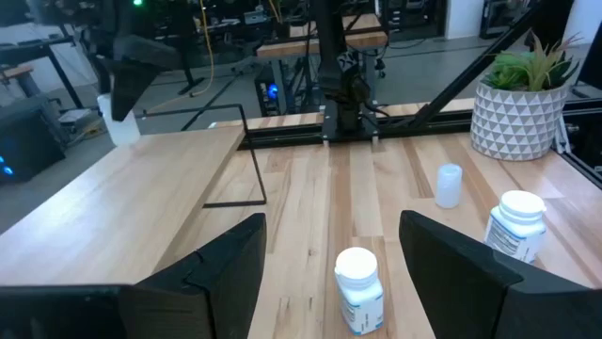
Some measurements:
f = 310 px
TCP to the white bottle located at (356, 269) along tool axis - 14 cm
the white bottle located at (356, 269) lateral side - right
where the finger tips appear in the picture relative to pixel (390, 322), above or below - above
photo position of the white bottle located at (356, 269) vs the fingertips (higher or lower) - lower
